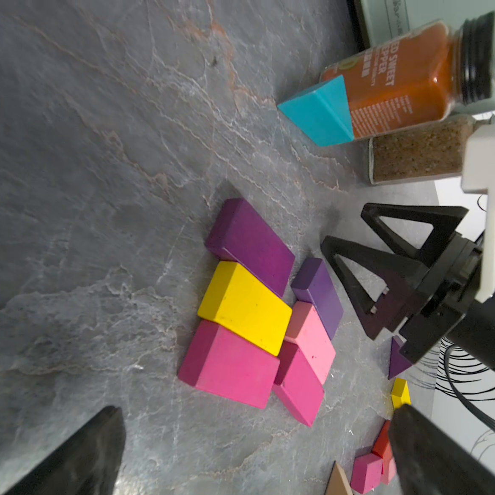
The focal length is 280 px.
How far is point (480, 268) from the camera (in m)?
0.180
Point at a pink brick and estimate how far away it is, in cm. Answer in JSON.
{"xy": [228, 367], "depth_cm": 14.4}
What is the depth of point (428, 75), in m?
0.165
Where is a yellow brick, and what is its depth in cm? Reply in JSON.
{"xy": [239, 303], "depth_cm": 14.8}
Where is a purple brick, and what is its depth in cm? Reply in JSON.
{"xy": [242, 240], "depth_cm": 14.7}
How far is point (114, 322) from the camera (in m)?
0.115
